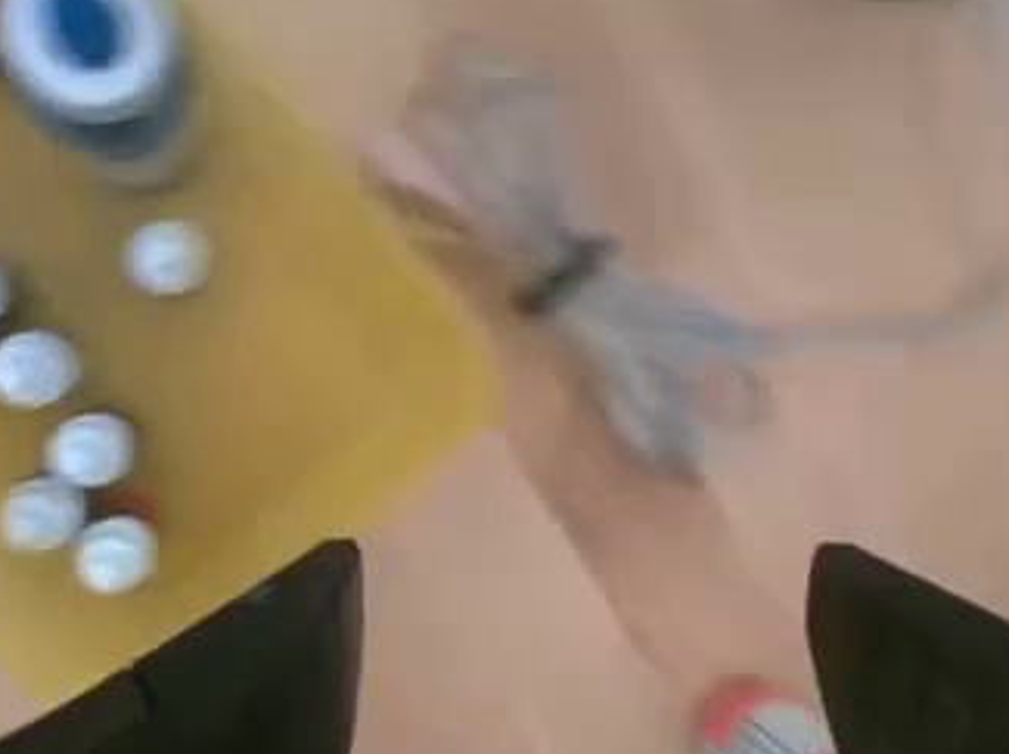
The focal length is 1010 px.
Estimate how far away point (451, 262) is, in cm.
30.2
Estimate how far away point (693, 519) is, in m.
0.33
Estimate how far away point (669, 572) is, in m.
0.33
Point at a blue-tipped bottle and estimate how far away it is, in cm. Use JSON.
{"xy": [88, 29], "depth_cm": 18.2}
